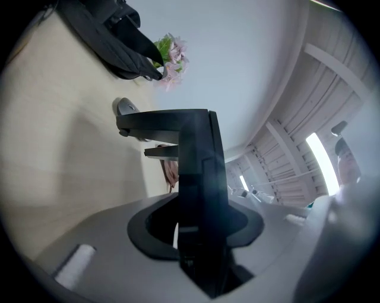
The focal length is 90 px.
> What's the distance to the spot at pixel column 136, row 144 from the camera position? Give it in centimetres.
15.2 centimetres or so.
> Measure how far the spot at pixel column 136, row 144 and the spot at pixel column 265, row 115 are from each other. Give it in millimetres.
I get 2273 millimetres.
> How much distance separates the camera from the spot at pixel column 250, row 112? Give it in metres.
Roughly 1.408 metres from the viewpoint.
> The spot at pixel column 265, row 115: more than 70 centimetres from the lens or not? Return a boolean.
true
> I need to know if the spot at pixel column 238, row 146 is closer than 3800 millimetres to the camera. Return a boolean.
true
